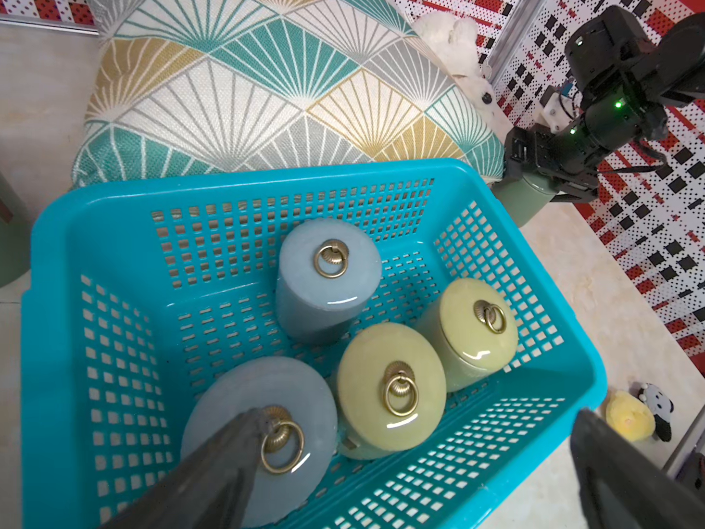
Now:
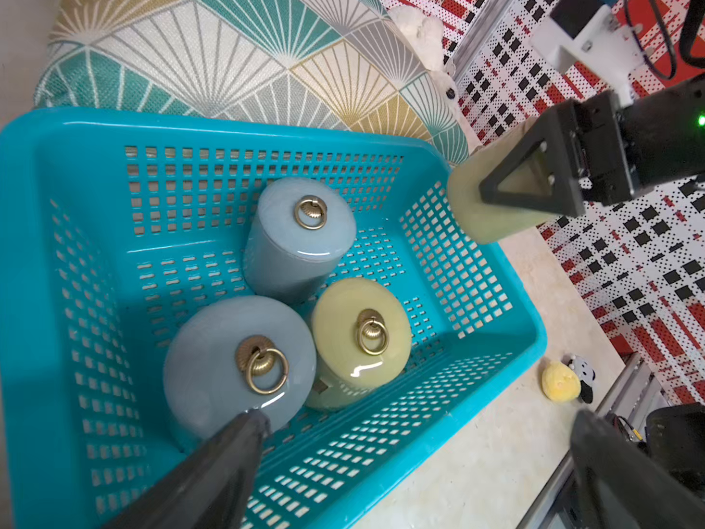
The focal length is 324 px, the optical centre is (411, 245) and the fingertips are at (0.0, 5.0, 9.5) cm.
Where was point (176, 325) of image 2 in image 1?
[212, 377]
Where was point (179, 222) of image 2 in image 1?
[212, 272]
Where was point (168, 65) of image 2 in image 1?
[185, 128]
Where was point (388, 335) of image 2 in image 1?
[418, 391]
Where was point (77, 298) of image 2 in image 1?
[106, 370]
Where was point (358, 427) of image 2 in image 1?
[403, 474]
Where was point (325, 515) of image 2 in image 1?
out of view
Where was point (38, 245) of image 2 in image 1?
[66, 327]
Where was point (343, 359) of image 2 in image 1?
[368, 422]
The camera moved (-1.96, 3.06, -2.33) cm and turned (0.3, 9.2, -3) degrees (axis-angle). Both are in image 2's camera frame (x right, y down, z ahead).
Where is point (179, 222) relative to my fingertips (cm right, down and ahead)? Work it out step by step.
Match in image 1: (212, 272)
Lens distortion: small
Corrected for the turn = (212, 272) rotated by (-0.3, -9.2, 3) degrees = (130, 264)
Shift in x = 130 − 179 = -49 px
Pixels from centre = 130 − 411 = -281 px
Depth = (focal length × move right − pixels from centre × move ahead) / shift = (324 × (-1.96) − (-281) × (-2.33)) / (-49) = (-635.04 − 654.73) / (-49) = -1289.77 / (-49) = 26.3 cm
Right of the camera ≈ -18.9 cm
Down from the camera ≈ -1.7 cm
From the fingertips = (right, down, depth) − fingertips = (-18.9, -1.7, 26.3) − (0.0, 5.0, 9.5) = (-18.9, -6.7, 16.8) cm
Between the fingers? no
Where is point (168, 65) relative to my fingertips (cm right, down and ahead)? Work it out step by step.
Match in image 1: (185, 128)
Lens distortion: small
Corrected for the turn = (185, 128) rotated by (-0.3, -9.2, 3) degrees = (106, 99)
Shift in x = 106 − 168 = -62 px
Pixels from centre = 106 − 411 = -305 px
Depth = (focal length × move right − pixels from centre × move ahead) / shift = (324 × (-1.96) − (-305) × (-2.33)) / (-62) = (-635.04 − 710.65) / (-62) = -1345.69 / (-62) = 21.7 cm
Right of the camera ≈ -16.3 cm
Down from the camera ≈ -11.3 cm
From the fingertips = (right, down, depth) − fingertips = (-16.3, -11.3, 21.7) − (0.0, 5.0, 9.5) = (-16.3, -16.3, 12.2) cm
Between the fingers? no
